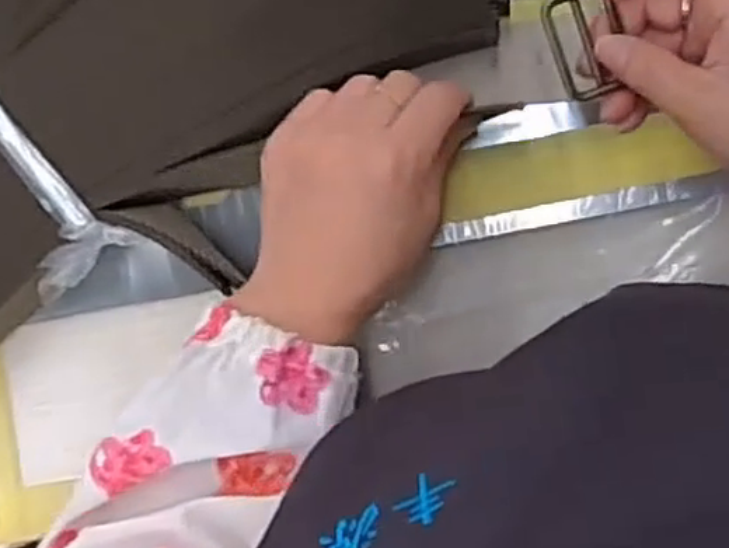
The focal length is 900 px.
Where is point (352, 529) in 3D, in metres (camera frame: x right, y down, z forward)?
(-0.001, 0.066, 0.248)

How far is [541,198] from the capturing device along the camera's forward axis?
1.362 ft

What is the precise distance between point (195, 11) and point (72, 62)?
0.056 meters

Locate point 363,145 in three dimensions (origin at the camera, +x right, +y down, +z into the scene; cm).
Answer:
(0.1, -5.0, 34.5)

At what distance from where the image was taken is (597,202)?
16.22 inches

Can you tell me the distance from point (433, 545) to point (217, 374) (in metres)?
0.138

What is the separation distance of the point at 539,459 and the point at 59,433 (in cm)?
30.8

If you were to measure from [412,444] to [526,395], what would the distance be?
1.41 inches

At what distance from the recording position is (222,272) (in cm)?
40.7

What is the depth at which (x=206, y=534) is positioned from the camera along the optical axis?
13.24 inches

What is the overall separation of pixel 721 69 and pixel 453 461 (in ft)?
0.563

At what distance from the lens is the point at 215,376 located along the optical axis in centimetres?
34.6

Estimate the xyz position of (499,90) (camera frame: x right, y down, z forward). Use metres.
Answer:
(0.065, -0.087, 0.413)

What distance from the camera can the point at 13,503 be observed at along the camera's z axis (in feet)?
1.527

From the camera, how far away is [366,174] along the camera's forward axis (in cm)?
34.4

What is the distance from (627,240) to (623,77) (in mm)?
107

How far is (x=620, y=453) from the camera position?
9.13 inches

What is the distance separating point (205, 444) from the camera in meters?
0.337
